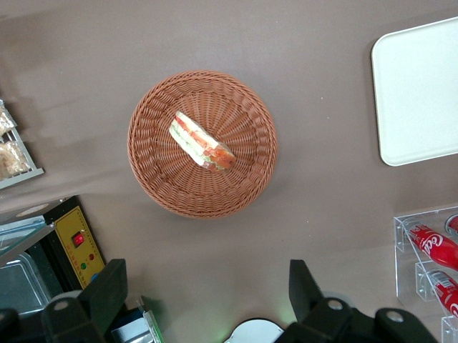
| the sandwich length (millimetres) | 147 |
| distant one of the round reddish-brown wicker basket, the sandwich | round reddish-brown wicker basket |
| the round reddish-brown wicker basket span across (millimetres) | 291 |
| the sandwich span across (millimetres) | 51 |
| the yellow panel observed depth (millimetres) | 579 |
